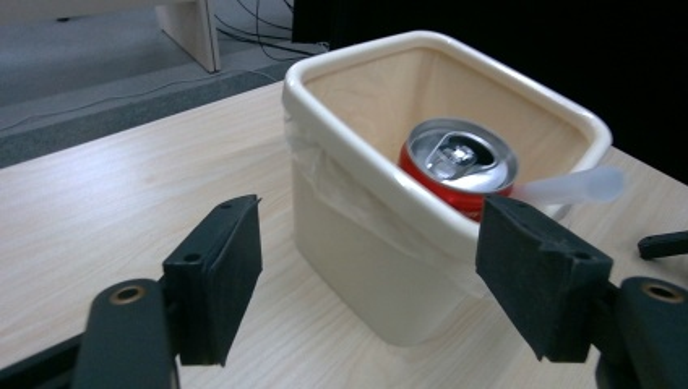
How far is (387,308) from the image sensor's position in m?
0.232

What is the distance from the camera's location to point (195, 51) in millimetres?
1677

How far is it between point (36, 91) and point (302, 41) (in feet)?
3.646

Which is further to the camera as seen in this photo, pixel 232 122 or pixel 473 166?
pixel 232 122

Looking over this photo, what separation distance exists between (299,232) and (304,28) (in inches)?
61.01

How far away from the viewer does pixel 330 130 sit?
17.4 centimetres

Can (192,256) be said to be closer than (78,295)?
Yes

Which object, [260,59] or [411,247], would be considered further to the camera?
[260,59]

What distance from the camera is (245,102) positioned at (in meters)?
0.436

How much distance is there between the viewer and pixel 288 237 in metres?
0.308

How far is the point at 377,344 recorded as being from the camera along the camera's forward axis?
255mm

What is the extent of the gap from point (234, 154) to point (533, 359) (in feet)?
1.064

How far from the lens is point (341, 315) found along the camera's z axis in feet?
0.875

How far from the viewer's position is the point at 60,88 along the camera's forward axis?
1.435 meters

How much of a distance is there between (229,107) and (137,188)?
15.3 cm

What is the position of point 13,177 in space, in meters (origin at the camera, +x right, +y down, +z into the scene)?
(-0.296, -0.016, 0.314)

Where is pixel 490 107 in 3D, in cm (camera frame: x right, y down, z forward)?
(11.2, -6.7, 26.9)

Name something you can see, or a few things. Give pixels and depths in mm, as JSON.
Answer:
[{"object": "can", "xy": [460, 164], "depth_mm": 166}, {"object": "bin", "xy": [356, 252], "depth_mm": 221}]
